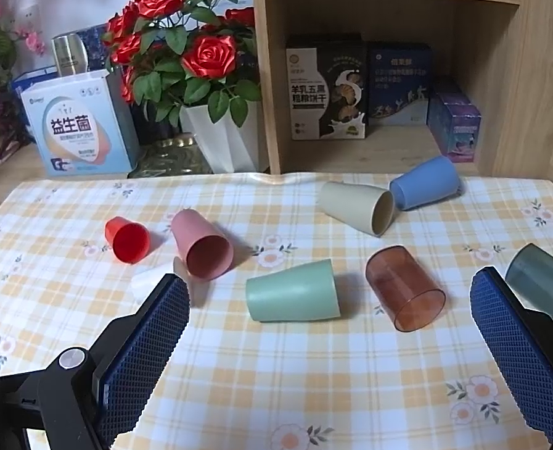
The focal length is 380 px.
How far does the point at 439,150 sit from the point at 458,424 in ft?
2.031

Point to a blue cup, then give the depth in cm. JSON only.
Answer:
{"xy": [425, 183], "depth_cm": 57.2}

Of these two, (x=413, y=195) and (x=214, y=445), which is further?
(x=413, y=195)

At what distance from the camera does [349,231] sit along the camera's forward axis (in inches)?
22.71

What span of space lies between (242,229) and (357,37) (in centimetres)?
51.3

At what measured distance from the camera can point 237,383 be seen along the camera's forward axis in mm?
402

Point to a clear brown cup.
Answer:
(405, 287)

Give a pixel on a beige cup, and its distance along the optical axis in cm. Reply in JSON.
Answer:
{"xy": [357, 206], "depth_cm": 54.0}

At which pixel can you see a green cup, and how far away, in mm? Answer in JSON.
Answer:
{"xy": [294, 291], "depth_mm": 426}

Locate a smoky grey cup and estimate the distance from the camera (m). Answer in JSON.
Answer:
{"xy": [544, 278], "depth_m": 0.383}

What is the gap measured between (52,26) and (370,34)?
928 mm

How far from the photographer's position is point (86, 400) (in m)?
0.070

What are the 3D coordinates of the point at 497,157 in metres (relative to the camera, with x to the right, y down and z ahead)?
(0.404, -0.118, 0.609)

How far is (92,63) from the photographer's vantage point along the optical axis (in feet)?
2.565

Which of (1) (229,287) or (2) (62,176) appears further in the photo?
(2) (62,176)

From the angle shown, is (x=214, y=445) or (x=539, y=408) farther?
(x=214, y=445)

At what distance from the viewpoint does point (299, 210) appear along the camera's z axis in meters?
0.629

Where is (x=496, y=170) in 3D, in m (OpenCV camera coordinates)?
(0.411, -0.095, 0.625)

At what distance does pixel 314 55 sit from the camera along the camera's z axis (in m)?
0.731

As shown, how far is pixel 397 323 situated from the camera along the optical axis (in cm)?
43.1

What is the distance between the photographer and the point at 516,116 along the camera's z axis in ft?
1.812

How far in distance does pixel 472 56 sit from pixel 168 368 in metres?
0.791
